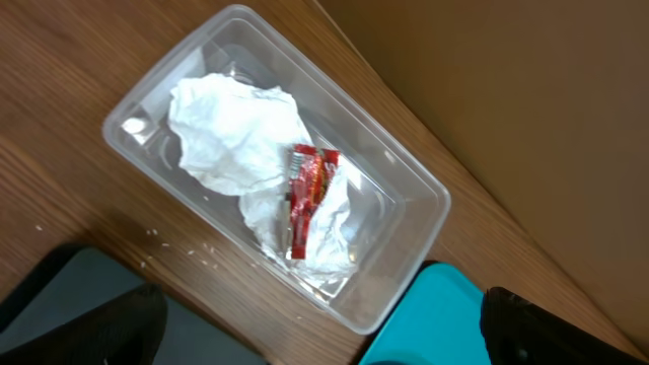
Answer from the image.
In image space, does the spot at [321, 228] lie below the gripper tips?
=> No
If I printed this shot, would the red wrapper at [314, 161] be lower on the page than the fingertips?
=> No
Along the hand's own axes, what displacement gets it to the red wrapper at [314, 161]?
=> 1.3 centimeters to the left, then 8.0 centimeters down, then 30.0 centimeters forward
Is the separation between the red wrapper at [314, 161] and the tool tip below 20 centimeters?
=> No
